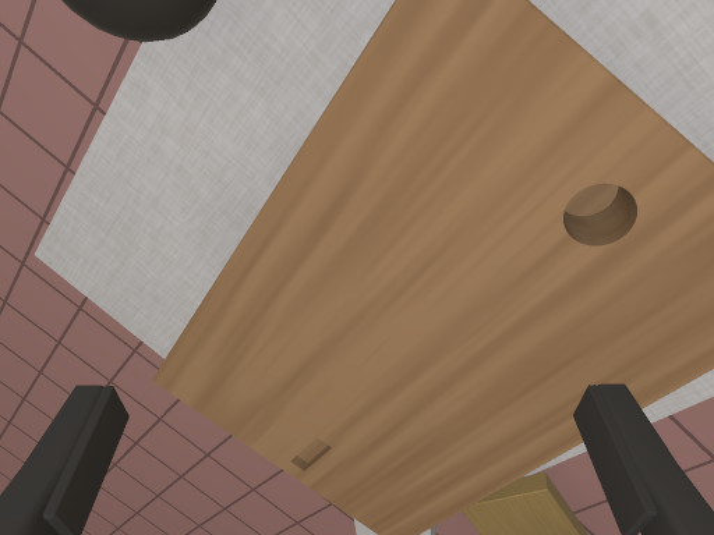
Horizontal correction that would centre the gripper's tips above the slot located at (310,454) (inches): 3
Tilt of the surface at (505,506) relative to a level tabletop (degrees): 1
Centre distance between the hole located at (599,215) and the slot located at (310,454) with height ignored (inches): 5
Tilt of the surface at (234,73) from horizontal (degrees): 0
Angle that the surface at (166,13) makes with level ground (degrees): 64
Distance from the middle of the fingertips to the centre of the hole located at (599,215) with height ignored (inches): 2
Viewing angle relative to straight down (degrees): 32
